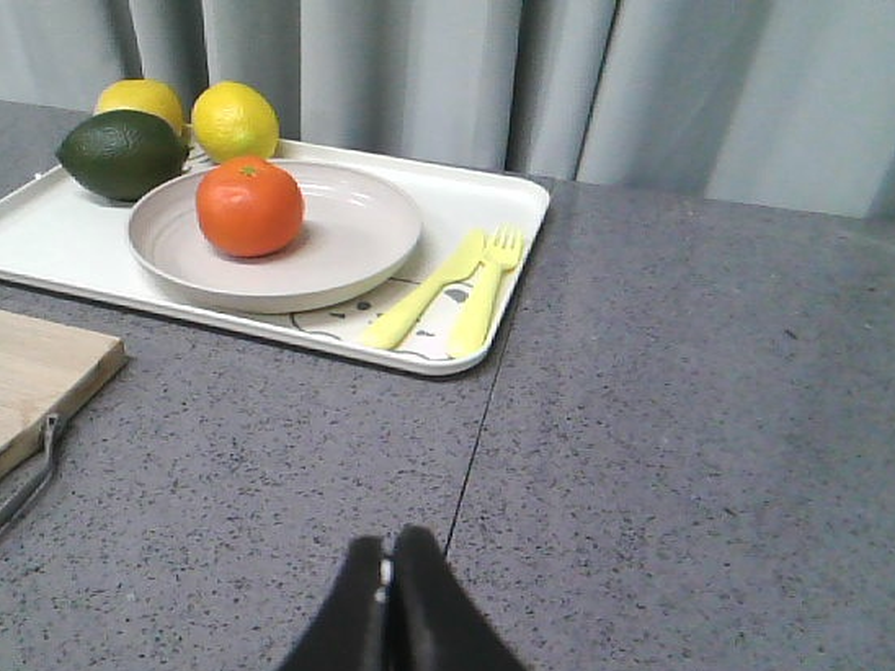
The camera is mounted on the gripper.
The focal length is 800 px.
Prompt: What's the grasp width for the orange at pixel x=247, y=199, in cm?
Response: 7 cm

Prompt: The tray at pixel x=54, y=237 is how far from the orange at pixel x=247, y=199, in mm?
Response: 155 mm

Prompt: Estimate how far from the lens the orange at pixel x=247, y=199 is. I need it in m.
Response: 0.52 m

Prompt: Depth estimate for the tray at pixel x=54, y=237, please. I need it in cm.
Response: 57 cm

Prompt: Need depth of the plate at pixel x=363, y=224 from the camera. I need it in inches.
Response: 23 in

